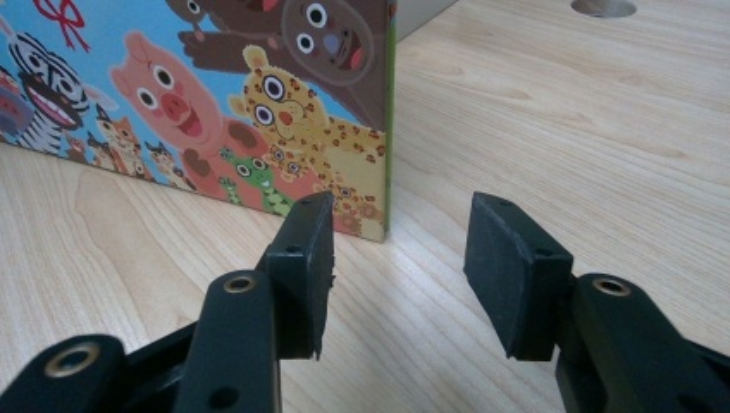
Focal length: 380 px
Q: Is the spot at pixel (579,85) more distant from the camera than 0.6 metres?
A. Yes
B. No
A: B. No
